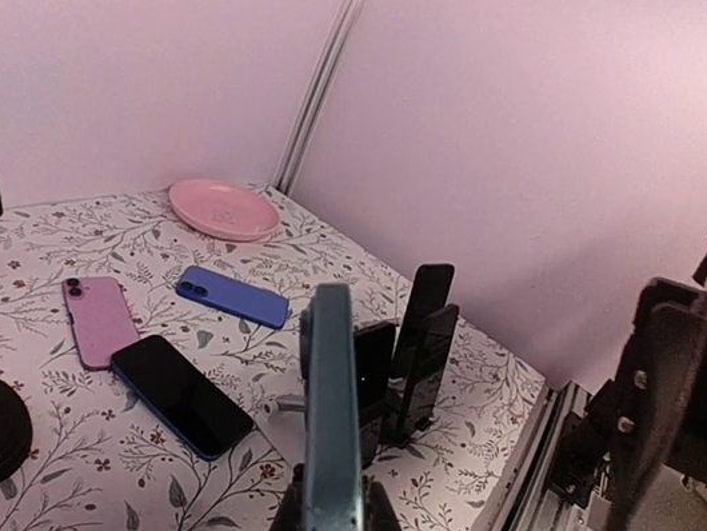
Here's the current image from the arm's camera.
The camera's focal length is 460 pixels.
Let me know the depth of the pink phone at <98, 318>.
43.6 centimeters
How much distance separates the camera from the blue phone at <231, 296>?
57.2 centimeters
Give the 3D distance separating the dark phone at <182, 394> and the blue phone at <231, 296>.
19.3 centimeters
